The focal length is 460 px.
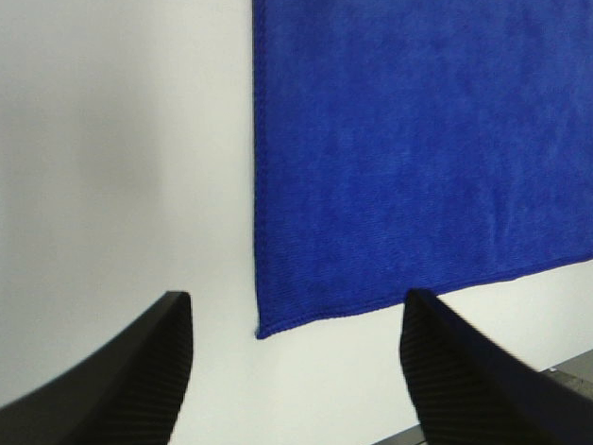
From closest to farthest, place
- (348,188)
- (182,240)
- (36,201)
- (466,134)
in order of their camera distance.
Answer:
(36,201) < (182,240) < (348,188) < (466,134)

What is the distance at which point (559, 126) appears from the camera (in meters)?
0.281

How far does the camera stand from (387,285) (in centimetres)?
22.4

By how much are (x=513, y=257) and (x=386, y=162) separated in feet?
0.371

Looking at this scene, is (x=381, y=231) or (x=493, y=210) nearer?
(x=381, y=231)

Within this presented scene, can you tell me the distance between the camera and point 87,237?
0.153 m

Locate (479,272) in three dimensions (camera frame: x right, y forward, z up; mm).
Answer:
(100, 259, -27)

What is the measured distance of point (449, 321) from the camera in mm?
100

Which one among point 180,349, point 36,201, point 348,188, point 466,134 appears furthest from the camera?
point 466,134

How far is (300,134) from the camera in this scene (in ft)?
0.618

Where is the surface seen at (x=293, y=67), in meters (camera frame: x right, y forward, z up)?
(-0.001, 0.183, 0.062)

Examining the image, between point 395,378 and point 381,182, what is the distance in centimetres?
9.8

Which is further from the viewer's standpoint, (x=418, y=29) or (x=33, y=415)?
(x=418, y=29)

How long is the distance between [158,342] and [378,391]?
0.162 meters

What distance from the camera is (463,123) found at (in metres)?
0.237

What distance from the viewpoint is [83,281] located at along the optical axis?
0.504ft

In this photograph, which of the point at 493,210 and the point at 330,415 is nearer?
the point at 330,415

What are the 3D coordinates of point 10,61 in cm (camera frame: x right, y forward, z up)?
(-8.4, 13.7, 4.7)

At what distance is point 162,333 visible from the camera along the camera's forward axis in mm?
96

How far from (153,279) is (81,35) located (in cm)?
8.3

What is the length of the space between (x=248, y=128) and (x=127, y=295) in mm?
75

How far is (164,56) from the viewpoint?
0.159 meters

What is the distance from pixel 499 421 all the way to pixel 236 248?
4.85 inches
